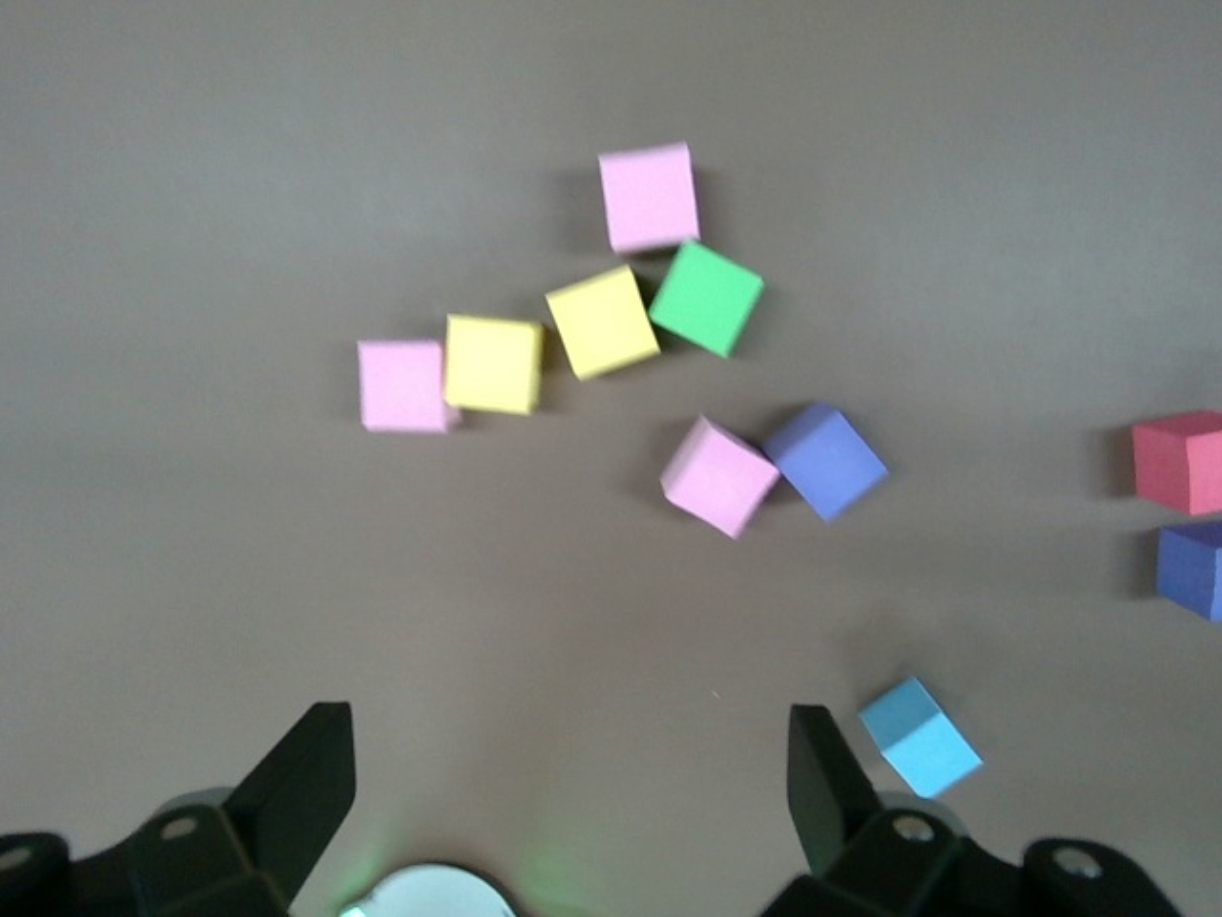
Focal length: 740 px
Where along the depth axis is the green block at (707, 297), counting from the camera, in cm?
51.8 cm
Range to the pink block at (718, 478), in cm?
54.8 cm
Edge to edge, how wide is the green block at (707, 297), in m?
0.064 m
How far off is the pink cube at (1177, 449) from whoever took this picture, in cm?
55.1 cm
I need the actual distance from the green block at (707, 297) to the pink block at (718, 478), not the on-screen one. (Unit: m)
0.131 m
